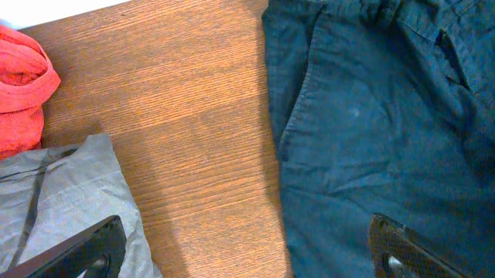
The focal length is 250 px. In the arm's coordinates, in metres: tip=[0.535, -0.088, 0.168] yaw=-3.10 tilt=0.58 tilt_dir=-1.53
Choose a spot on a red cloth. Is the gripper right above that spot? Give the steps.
Red cloth: pixel (29, 80)
Where the gripper would land: (246, 191)
Error right in the image ≈ -0.224 m
Error up in the image ≈ 0.112 m
Image right, in the arm's axes = (cos(yaw), sin(yaw)) = (cos(-3.10), sin(-3.10)) = (-0.999, -0.042)
Image up, in the arm's axes = (-sin(yaw), cos(yaw)) = (0.042, -0.999)
Move = error right × image right + error up × image up = -0.224 × (-0.999, -0.042) + 0.112 × (0.042, -0.999) = (0.228, -0.102) m
Target = tip + move = (0.535, -0.088) + (0.228, -0.102) = (0.763, -0.190) m
Length of the move = √(0.228² + (-0.102)²) = 0.250 m
Lined up (within 0.02 m)? 0.250 ≥ 0.02, so no
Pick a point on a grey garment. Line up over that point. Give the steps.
Grey garment: pixel (64, 189)
Where the gripper would land: (246, 191)
Error right in the image ≈ -0.161 m
Error up in the image ≈ 0.004 m
Image right, in the arm's axes = (cos(yaw), sin(yaw)) = (cos(-3.10), sin(-3.10)) = (-0.999, -0.042)
Image up, in the arm's axes = (-sin(yaw), cos(yaw)) = (0.042, -0.999)
Move = error right × image right + error up × image up = -0.161 × (-0.999, -0.042) + 0.004 × (0.042, -0.999) = (0.161, 0.003) m
Target = tip + move = (0.535, -0.088) + (0.161, 0.003) = (0.696, -0.085) m
Length of the move = √(0.161² + 0.003²) = 0.161 m
Already lined up (within 0.02 m)? 0.161 ≥ 0.02, so no
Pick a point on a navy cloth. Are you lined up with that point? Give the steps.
Navy cloth: pixel (380, 65)
Where the gripper would land: (246, 191)
Error right in the image ≈ 0.147 m
Error up in the image ≈ 0.138 m
Image right, in the arm's axes = (cos(yaw), sin(yaw)) = (cos(-3.10), sin(-3.10)) = (-0.999, -0.042)
Image up, in the arm's axes = (-sin(yaw), cos(yaw)) = (0.042, -0.999)
Move = error right × image right + error up × image up = 0.147 × (-0.999, -0.042) + 0.138 × (0.042, -0.999) = (-0.141, -0.144) m
Target = tip + move = (0.535, -0.088) + (-0.141, -0.144) = (0.394, -0.232) m
Length of the move = √((-0.141)² + (-0.144)²) = 0.202 m
Lined up (within 0.02 m)? 0.202 ≥ 0.02, so no
